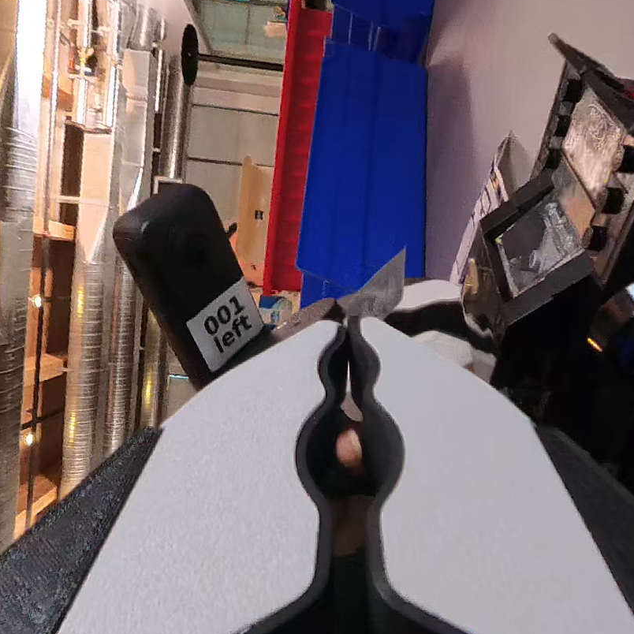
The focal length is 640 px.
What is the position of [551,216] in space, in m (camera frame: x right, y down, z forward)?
(0.055, -0.022, 0.146)

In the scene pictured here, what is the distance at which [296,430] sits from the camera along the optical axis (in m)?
0.09

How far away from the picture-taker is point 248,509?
8.1 centimetres

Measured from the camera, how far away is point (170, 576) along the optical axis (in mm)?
72

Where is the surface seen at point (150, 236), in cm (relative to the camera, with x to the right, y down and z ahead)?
(-6.8, -3.1, 27.2)

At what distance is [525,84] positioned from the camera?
11.53 inches

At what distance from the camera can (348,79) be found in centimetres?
60.9

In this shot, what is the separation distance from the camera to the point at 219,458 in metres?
0.09

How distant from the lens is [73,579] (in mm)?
72

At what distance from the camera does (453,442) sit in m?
0.09

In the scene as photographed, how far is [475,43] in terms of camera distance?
0.42 m
